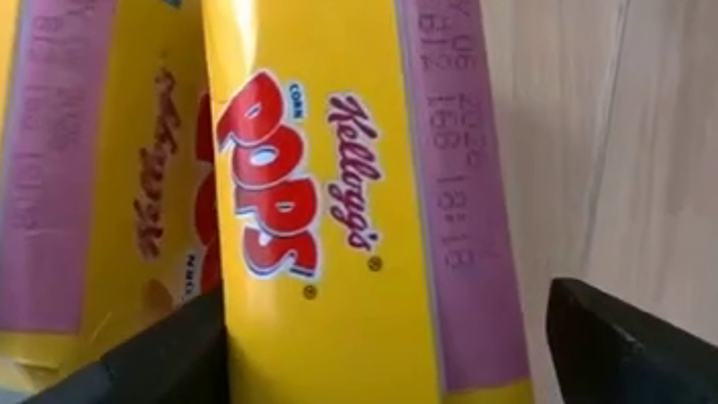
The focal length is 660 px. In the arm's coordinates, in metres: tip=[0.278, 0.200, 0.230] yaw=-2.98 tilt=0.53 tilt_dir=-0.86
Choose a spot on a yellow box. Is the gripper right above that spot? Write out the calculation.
Yellow box: pixel (47, 243)
Spot straight below the gripper: (410, 310)
Error right in the image ≈ -0.051 m
Error up in the image ≈ 0.011 m
Image right, in the arm's axes = (cos(yaw), sin(yaw)) = (cos(-2.98), sin(-2.98)) = (-0.987, -0.161)
Image up, in the arm's axes = (-sin(yaw), cos(yaw)) = (0.161, -0.987)
Move = error right × image right + error up × image up = -0.051 × (-0.987, -0.161) + 0.011 × (0.161, -0.987) = (0.052, -0.003) m
New position = tip + move = (0.278, 0.200) + (0.052, -0.003) = (0.330, 0.197) m
Length of the move = √(0.052² + (-0.003)²) = 0.052 m
Lined up (within 0.02 m)? 0.052 ≥ 0.02, so no
